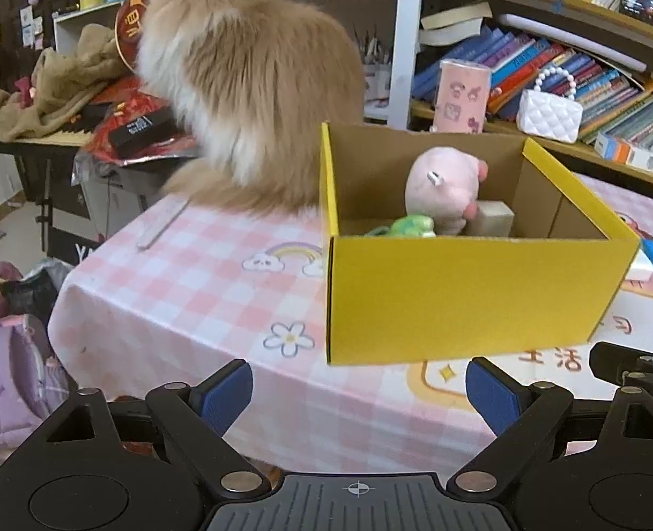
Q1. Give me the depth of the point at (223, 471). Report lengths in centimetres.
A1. Close to 6.3 cm.

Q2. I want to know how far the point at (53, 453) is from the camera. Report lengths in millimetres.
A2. It's 60 mm away.

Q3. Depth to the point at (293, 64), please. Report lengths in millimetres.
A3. The point at (293, 64) sits about 420 mm away.

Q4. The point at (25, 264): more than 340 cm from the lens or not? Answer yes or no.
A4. No

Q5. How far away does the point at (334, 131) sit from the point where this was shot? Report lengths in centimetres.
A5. Its depth is about 39.5 cm.

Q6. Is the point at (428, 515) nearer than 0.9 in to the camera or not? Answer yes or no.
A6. No

